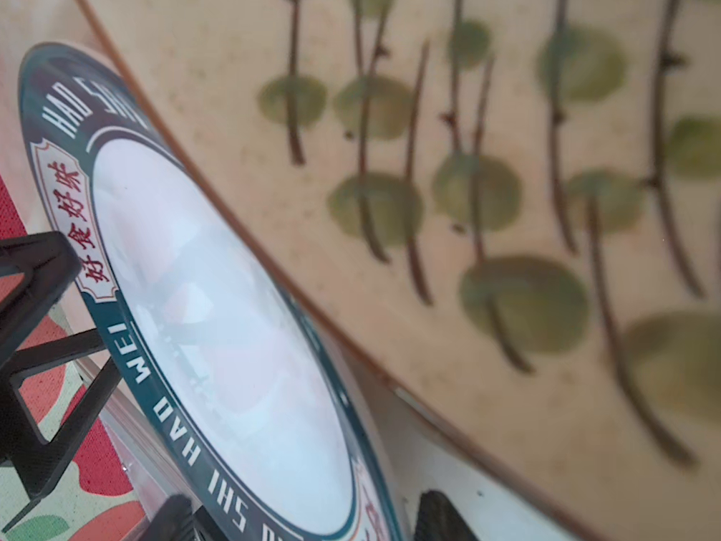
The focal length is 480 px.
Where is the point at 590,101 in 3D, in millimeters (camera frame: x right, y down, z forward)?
(22, -15, 48)

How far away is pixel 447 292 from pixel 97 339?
0.725 feet

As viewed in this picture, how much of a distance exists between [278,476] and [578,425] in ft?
0.466

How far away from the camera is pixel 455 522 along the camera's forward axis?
3.40 inches

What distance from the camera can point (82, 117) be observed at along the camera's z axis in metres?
0.125

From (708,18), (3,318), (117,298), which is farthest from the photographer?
(117,298)

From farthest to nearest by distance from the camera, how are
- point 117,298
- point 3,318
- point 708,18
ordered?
point 117,298
point 3,318
point 708,18

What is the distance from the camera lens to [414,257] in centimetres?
5.2

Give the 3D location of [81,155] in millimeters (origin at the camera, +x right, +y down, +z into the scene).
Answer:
(-88, -34, 140)

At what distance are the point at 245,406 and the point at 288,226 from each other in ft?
0.407

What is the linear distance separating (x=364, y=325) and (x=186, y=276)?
0.113m

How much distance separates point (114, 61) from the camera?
55mm

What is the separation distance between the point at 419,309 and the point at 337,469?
9.7cm

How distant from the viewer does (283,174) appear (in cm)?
5.5

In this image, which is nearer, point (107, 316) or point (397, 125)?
point (397, 125)

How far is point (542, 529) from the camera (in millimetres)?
102

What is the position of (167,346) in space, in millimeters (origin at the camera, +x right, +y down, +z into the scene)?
(-78, 28, 185)

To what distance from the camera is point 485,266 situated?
5.1 cm

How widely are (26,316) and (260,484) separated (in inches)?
3.86

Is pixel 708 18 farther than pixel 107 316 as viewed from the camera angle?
No

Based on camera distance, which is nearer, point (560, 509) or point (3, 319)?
point (560, 509)

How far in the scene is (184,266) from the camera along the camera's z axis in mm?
146

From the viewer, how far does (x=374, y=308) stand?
52mm
